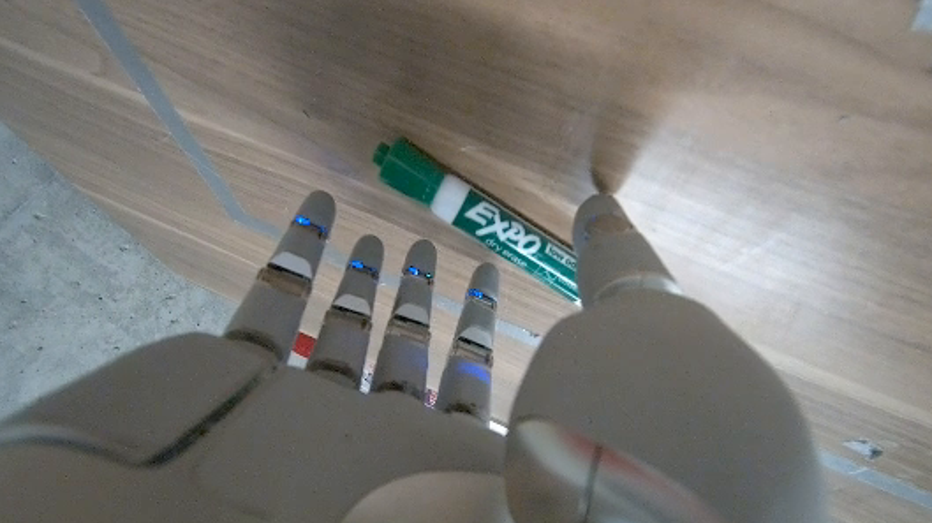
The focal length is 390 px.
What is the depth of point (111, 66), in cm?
19.3
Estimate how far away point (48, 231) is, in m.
0.377
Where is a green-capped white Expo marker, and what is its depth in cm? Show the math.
Location: (414, 175)
Edge pixels: (471, 235), (494, 200)
Apparent span = sqrt((494 - 471)^2 + (235 - 200)^2) = 42 px
Real span ≈ 1.6 cm
Depth = focal length * real span / apparent span = 390 * 1.6 / 42 = 14.9 cm
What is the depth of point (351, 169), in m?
0.188
